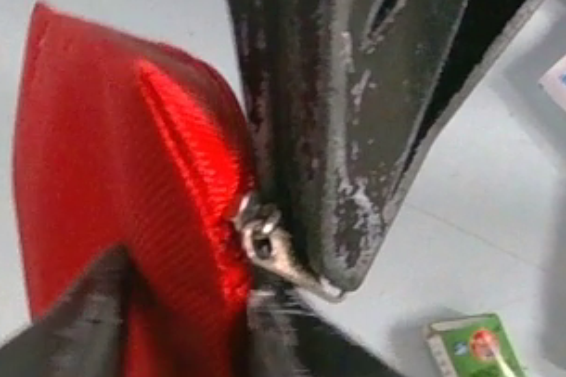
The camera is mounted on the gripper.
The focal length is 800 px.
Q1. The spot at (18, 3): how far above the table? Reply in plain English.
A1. Its height is 0mm.

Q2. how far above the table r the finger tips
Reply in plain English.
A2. I'd estimate 229mm.

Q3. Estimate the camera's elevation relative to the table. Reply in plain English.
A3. It's 373mm up.

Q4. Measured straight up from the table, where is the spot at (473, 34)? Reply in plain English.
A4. Its height is 269mm.

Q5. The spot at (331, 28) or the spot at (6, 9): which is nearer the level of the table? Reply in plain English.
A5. It's the spot at (6, 9).

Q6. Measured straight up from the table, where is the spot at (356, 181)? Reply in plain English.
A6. It's 270mm up.

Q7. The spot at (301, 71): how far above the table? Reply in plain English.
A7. It's 281mm up.

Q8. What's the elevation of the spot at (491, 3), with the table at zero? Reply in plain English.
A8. Its height is 271mm.

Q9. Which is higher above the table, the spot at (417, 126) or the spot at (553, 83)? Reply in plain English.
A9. It's the spot at (417, 126).

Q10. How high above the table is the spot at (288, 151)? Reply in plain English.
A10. It's 272mm up.

